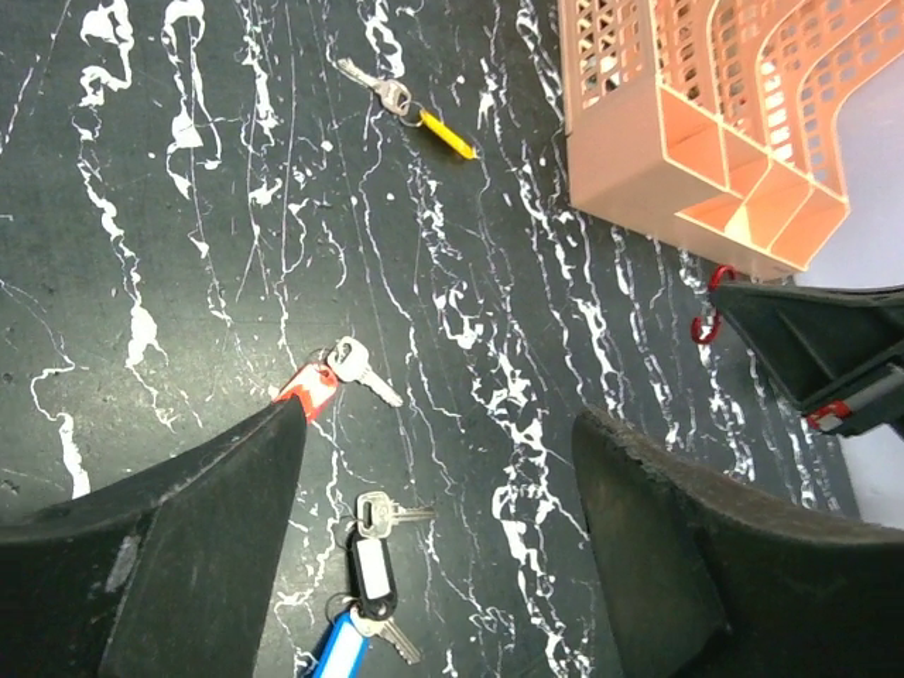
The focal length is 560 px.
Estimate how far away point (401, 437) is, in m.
0.33
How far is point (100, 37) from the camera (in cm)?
27.1
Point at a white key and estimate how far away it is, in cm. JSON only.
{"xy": [349, 359], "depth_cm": 31.3}
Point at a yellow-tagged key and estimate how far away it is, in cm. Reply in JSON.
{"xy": [428, 119], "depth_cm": 36.9}
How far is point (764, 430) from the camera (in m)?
0.57
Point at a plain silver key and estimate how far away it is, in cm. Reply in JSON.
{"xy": [377, 514], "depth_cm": 30.4}
